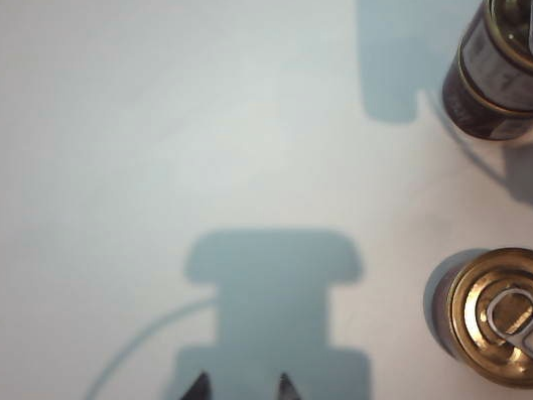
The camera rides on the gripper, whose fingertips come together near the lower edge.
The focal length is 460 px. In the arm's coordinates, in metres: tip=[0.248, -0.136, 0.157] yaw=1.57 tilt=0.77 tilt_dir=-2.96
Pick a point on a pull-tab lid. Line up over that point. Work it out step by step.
Pull-tab lid: at (518, 311)
Spot straight below the gripper: (313, 355)
Offset right in the image ≈ 0.085 m
Offset up in the image ≈ 0.021 m
Image right, in the arm's axes = (cos(yaw), sin(yaw)) = (cos(1.57), sin(1.57)) = (0.001, 1.000)
Image up, in the arm's axes = (-sin(yaw), cos(yaw)) = (-1.000, 0.001)
Move = offset right × image right + offset up × image up = 0.085 × (0.001, 1.000) + 0.021 × (-1.000, 0.001) = (-0.021, 0.085) m
Goal = tip + move = (0.248, -0.136) + (-0.021, 0.085) = (0.227, -0.051) m
Distance to move = √((-0.021)² + 0.085²) = 0.088 m
Lined up before the move (within 0.02 m)? 0.088 ≥ 0.02, so no
